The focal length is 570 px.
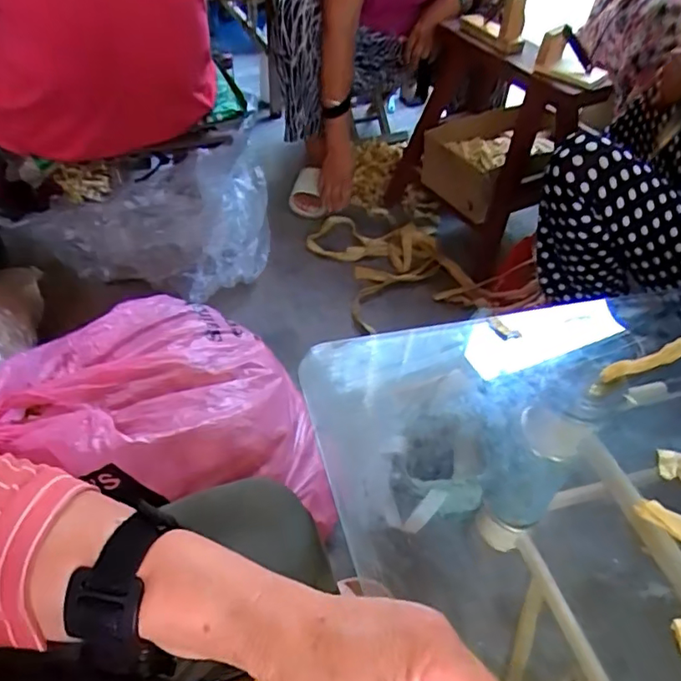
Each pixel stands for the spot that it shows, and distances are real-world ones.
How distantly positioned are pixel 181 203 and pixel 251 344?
1.682ft

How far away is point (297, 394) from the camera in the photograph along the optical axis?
2.902 feet

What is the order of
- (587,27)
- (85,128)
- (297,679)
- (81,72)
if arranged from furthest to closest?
(587,27) > (85,128) > (81,72) > (297,679)

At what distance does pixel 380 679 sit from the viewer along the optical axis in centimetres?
21.1

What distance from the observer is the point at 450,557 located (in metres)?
0.801

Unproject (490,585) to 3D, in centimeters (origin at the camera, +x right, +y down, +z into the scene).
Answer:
(21.2, 34.7, 78.4)

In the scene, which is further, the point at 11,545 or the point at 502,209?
the point at 502,209

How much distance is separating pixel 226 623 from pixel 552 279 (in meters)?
0.963

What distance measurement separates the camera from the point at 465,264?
53.79 inches

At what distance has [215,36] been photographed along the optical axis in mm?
2235

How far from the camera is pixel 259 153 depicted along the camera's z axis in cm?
153.5

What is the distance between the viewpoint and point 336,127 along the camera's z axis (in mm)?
1417

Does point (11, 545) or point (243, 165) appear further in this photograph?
point (243, 165)

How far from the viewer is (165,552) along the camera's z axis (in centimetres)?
25.6

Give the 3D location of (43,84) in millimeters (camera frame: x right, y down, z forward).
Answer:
(-465, -397, 921)

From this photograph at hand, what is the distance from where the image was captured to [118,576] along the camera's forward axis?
0.250 metres

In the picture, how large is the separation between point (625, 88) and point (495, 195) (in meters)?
0.616

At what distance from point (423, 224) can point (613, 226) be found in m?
0.648

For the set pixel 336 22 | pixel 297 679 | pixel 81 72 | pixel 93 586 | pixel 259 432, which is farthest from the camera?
pixel 336 22

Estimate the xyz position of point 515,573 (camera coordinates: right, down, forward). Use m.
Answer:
(0.245, 0.328, 0.779)

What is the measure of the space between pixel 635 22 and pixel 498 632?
152.3 centimetres

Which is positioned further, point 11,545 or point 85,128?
point 85,128

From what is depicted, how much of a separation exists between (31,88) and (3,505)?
898mm
